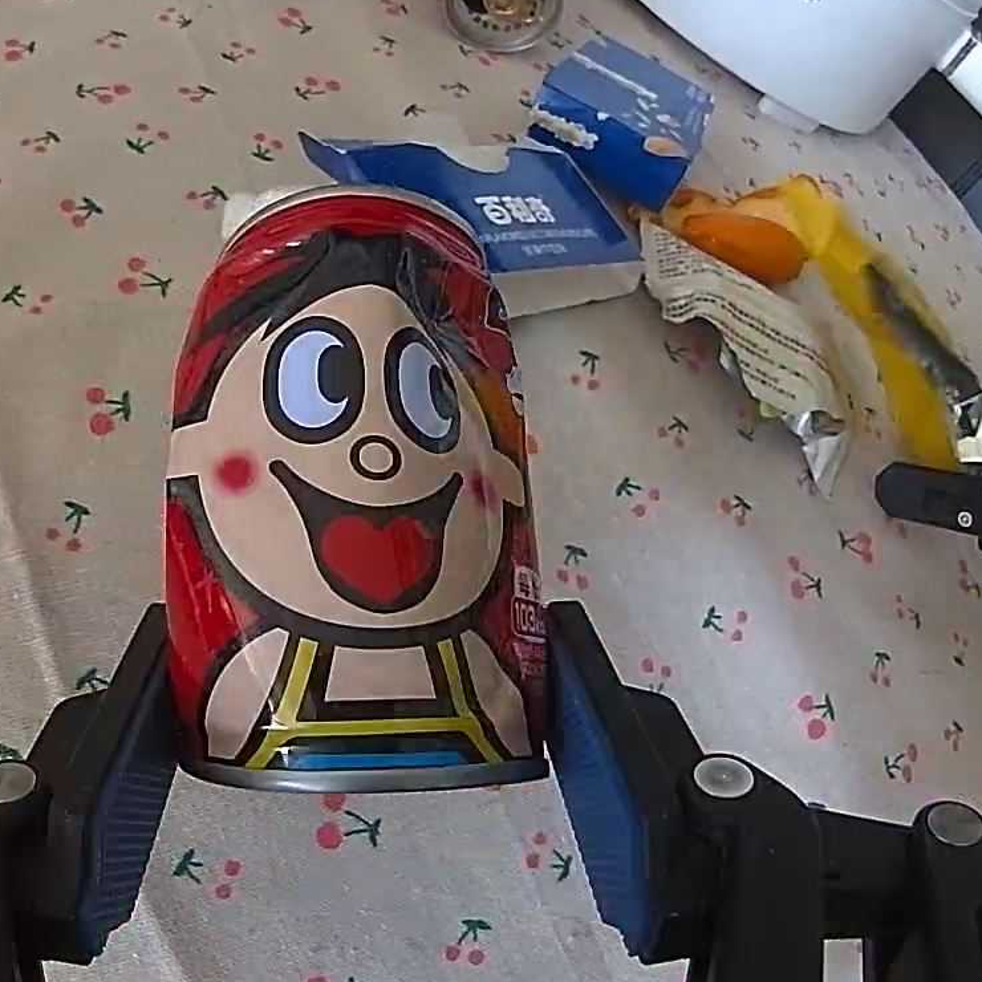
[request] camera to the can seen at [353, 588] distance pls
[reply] The camera is 9.2 cm from the can seen at [353, 588].
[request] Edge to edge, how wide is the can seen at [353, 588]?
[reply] The can seen at [353, 588]: about 4.7 cm.
